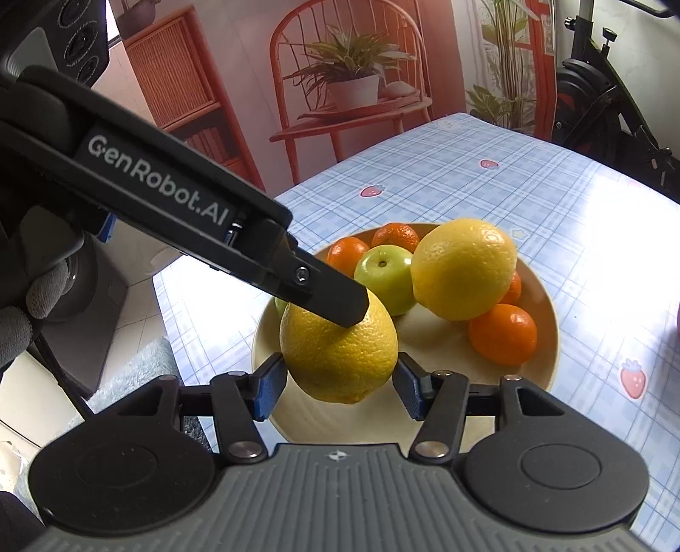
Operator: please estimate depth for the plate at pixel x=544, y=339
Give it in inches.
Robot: The plate at pixel x=544, y=339 sits about 5.9 inches away.
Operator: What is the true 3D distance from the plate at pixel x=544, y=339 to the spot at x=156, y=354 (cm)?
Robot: roughly 30.8 centimeters
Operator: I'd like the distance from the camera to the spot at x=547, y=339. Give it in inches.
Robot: It's about 5.9 inches away.
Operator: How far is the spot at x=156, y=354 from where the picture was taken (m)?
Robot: Roughly 0.258 meters from the viewpoint.
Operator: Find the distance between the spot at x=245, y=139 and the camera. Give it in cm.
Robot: It's about 75.6 centimeters away.
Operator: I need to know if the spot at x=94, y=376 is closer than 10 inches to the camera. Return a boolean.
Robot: False
